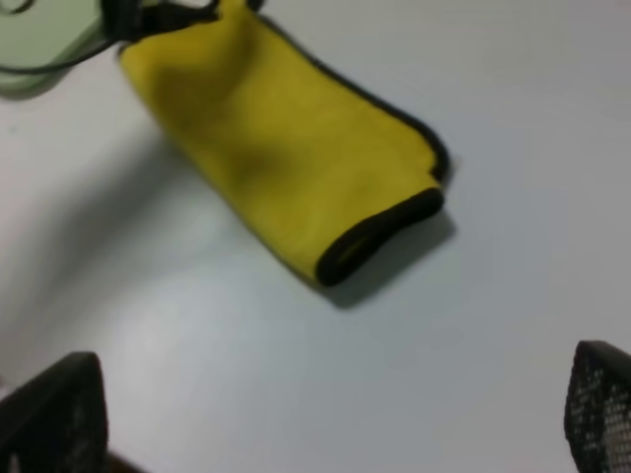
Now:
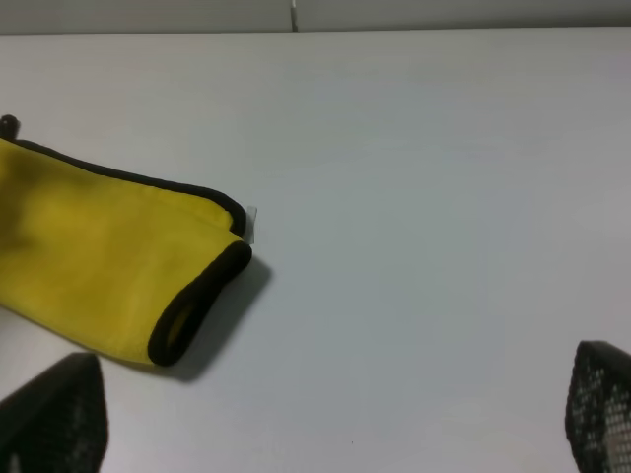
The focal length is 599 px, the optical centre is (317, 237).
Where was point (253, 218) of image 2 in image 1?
[457, 167]
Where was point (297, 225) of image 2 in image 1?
[499, 189]
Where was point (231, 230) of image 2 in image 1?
[429, 172]
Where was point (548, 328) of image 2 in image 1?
out of view
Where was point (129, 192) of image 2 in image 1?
[343, 102]
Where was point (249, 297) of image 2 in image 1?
[426, 247]
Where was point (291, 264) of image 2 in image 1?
[479, 229]
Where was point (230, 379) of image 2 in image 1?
[381, 322]
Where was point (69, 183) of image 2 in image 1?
[291, 75]
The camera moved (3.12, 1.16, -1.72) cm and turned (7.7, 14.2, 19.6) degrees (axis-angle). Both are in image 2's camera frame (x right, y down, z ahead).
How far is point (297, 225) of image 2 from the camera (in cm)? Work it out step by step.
Match in image 1: (499, 189)
Lens distortion: small
With the camera's turn undone = (499, 189) rotated by (-7.7, -14.2, -19.6) degrees = (335, 238)
Disparity in x = 335 − 297 = 38 px
Pixels from centre = 335 − 317 = 18 px
Depth = (focal length × move right − pixels from centre × move ahead) ÷ disparity = (599 × 3.12 − 18 × (-1.72)) ÷ 38 = (1868.88 − (-30.96)) ÷ 38 = 1899.84 ÷ 38 = 50.0 cm
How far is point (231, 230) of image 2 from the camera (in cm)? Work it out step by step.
Match in image 1: (429, 172)
Lens distortion: small
With the camera's turn undone = (429, 172) rotated by (-7.7, -14.2, -19.6) degrees = (267, 244)
Disparity in x = 267 − 231 = 36 px
Pixels from centre = 267 − 317 = -50 px
Depth = (focal length × move right − pixels from centre × move ahead) ÷ disparity = (599 × 3.12 − (-50) × (-1.72)) ÷ 36 = (1868.88 − 86) ÷ 36 = 1782.88 ÷ 36 = 49.5 cm
